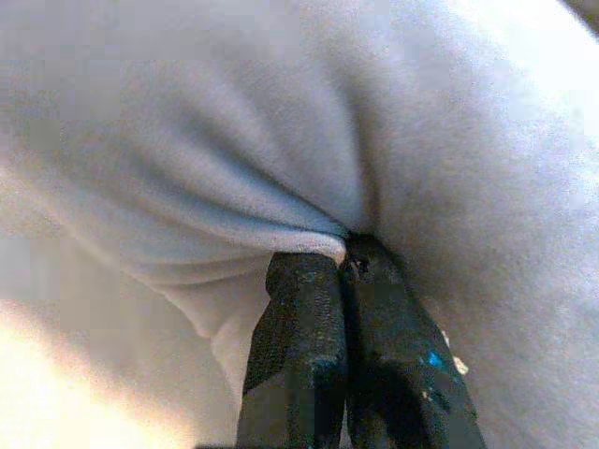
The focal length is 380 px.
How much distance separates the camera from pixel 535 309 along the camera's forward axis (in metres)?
0.07

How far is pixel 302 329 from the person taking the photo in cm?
6.1

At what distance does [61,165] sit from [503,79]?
0.08 metres

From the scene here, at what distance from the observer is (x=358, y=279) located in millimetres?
72

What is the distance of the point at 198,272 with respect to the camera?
3.98 inches

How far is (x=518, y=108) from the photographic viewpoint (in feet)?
0.23

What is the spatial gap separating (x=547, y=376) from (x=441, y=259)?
29 millimetres

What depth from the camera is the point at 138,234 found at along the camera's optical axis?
86 mm

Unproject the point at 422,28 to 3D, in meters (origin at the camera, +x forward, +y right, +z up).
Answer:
(0.065, 0.021, 0.034)

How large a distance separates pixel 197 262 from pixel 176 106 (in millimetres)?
42

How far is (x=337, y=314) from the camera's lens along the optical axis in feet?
0.22

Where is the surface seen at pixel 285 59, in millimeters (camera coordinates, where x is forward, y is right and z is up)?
(64, -3, 28)

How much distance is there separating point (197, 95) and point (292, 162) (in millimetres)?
21

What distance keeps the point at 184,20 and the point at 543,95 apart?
6.6 cm

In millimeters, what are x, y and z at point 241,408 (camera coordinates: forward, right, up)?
(58, -9, -28)

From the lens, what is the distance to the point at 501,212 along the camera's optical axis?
71 mm

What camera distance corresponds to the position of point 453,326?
0.264 ft
